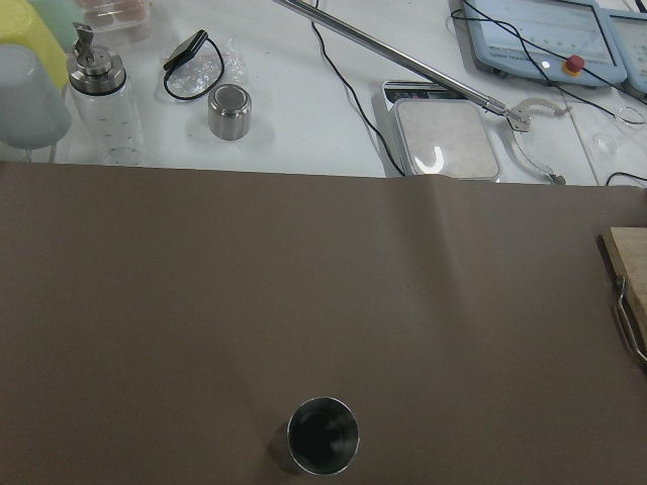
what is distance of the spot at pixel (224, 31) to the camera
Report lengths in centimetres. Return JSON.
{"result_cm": 73.7}

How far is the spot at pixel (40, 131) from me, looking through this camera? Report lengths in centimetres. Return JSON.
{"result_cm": 48.1}

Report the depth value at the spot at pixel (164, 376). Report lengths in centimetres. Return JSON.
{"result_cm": 40.4}

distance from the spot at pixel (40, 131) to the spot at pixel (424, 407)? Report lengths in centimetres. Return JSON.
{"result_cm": 47.0}

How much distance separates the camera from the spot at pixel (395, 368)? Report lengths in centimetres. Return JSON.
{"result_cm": 44.9}

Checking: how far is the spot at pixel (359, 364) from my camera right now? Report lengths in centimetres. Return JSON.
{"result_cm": 44.4}

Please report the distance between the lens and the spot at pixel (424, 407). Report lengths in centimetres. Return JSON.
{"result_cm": 43.8}

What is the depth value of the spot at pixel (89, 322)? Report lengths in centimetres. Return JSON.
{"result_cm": 41.1}

